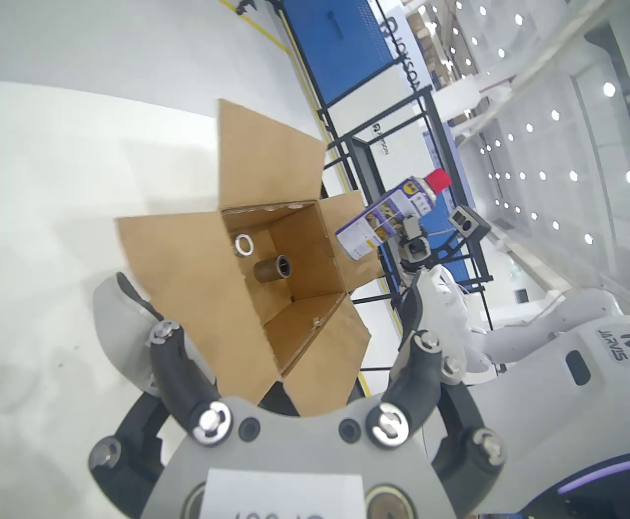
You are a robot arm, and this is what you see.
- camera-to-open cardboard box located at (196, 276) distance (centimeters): 23.2
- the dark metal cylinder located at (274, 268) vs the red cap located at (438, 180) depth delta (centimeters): 15.0
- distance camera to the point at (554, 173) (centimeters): 368.3
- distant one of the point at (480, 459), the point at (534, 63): point at (534, 63)
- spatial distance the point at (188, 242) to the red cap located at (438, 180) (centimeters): 35.6
